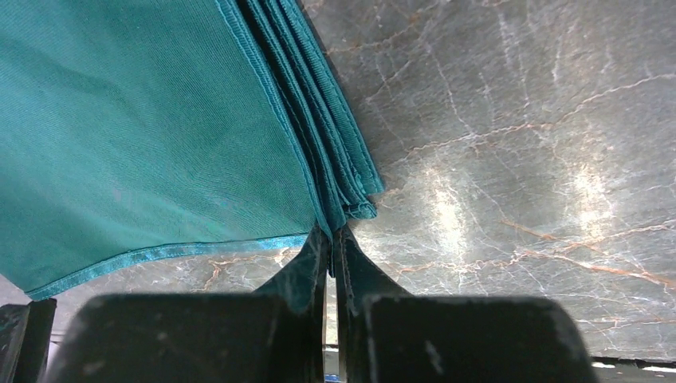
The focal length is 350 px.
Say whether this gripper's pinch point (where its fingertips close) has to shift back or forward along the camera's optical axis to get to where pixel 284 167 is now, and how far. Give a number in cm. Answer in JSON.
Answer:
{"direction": "back", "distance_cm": 2.0}

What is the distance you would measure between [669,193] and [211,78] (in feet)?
0.469

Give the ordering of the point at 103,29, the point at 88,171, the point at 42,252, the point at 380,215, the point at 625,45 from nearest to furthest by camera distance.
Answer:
the point at 625,45 → the point at 103,29 → the point at 380,215 → the point at 88,171 → the point at 42,252

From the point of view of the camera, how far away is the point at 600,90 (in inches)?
3.35

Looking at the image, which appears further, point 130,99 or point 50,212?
point 50,212

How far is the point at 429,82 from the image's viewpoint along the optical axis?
9.4 cm

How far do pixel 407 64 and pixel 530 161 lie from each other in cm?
4.9

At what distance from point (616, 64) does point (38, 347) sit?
1.124 ft

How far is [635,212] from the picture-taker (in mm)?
109

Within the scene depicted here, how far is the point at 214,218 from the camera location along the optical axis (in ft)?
0.549

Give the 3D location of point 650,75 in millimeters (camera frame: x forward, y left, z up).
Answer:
(80, -74, 27)

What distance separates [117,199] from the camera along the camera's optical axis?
17.5cm

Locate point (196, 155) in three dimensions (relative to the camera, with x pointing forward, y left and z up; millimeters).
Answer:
(137, 56, 15)

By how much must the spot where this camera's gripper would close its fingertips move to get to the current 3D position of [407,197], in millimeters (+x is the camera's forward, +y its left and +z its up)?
(-22, -28, 15)

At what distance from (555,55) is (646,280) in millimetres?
104

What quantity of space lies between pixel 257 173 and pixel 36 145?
0.108 meters

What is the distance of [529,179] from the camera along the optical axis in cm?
10.9

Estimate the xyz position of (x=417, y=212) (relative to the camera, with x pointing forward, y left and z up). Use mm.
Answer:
(133, -31, -8)

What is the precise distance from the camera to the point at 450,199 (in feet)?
0.405

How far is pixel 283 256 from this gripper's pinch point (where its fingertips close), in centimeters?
4.4

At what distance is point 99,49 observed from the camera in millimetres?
110

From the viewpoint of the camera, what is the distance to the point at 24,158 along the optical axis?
0.164m

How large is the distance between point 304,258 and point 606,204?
9.7 cm

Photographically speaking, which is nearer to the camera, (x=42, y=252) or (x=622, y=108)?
(x=622, y=108)

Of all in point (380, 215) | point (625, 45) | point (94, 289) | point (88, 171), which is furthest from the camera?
point (94, 289)

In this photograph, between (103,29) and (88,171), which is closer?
(103,29)

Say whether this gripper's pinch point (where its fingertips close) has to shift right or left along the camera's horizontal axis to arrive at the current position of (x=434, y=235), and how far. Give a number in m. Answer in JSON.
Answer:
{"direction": "right", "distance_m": 0.042}
